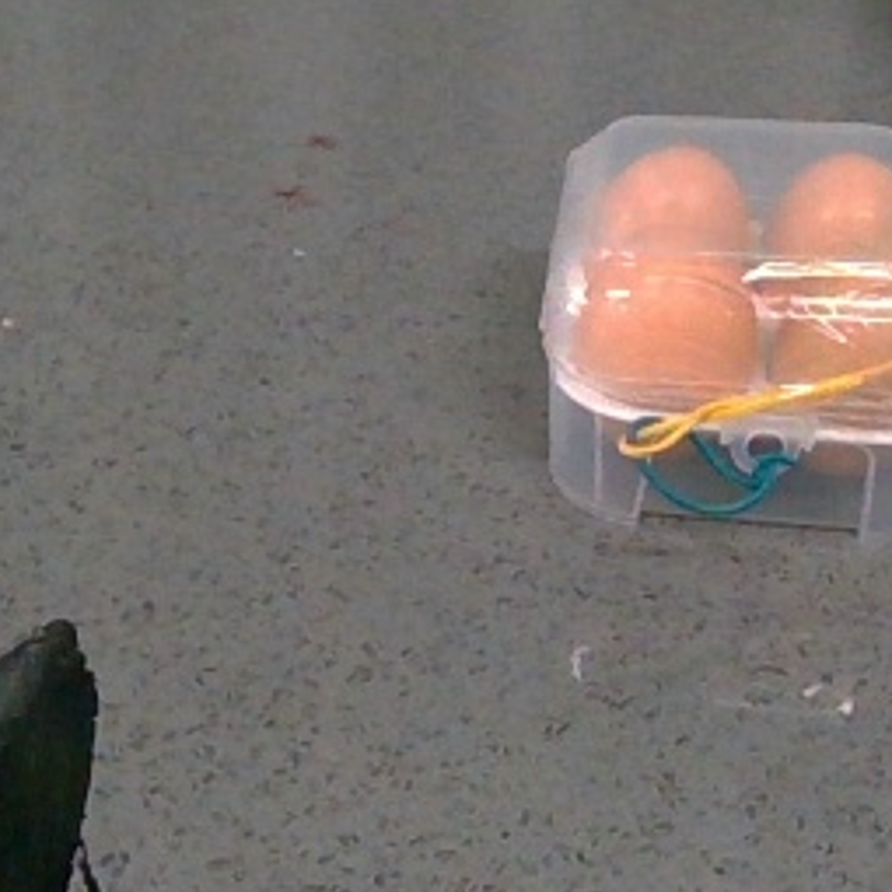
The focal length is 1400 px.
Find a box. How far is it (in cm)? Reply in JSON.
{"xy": [767, 306], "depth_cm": 30.9}
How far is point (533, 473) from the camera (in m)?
0.343
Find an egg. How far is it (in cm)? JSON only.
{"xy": [673, 194], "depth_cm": 34.8}
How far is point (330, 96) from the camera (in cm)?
54.3
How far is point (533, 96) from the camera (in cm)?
55.3
